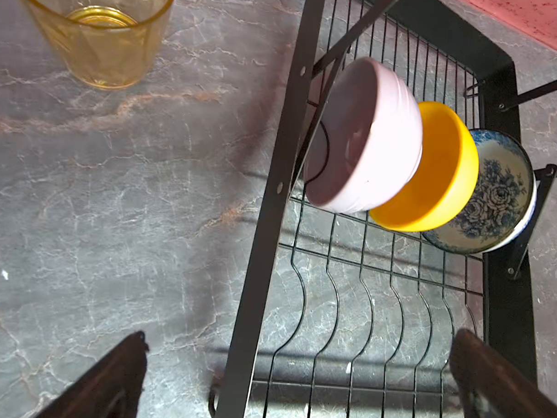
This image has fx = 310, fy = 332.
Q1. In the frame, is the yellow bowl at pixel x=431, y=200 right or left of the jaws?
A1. Right.

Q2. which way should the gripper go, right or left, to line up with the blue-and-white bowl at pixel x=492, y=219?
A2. Right.

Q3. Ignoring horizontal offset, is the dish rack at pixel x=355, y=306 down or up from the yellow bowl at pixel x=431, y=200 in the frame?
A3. Down.

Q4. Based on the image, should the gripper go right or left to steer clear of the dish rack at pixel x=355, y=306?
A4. Left.

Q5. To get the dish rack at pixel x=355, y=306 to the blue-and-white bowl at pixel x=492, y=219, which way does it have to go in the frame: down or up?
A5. Up.

